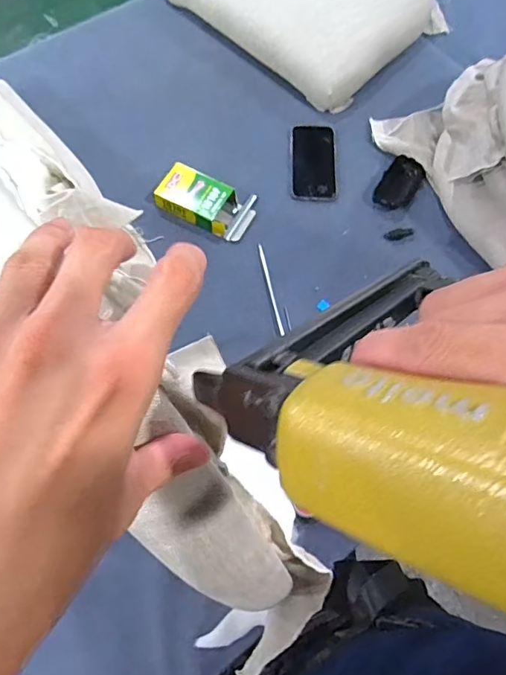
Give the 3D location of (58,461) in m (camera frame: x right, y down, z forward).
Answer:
(-0.055, 0.035, 0.141)

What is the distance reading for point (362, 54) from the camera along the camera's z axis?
922 mm

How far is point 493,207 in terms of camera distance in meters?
0.775

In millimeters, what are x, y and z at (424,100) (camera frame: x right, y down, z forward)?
(324, -448, 951)

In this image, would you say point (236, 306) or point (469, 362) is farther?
point (236, 306)

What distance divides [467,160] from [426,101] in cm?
25.1

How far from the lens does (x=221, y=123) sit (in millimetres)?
919

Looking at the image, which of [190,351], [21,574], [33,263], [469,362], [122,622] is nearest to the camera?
[21,574]

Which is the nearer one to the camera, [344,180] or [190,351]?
[190,351]

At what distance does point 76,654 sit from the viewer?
595 mm

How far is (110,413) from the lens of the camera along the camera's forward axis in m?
0.151

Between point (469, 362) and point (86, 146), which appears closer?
point (469, 362)

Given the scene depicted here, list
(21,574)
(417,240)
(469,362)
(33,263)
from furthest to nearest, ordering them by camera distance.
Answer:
(417,240) → (33,263) → (469,362) → (21,574)

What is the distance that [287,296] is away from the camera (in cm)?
79.0

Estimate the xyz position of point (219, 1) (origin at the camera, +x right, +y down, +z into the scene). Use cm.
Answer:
(-6.5, -64.8, 96.8)

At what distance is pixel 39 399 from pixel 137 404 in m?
0.028

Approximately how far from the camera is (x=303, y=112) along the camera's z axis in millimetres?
928

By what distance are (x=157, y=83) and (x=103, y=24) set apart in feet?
0.548

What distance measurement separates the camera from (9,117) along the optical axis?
0.727 meters

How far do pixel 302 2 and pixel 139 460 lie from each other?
973mm

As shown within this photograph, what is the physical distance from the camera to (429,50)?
41.25 inches

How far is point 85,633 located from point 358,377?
0.611 m

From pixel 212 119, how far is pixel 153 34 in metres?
0.215
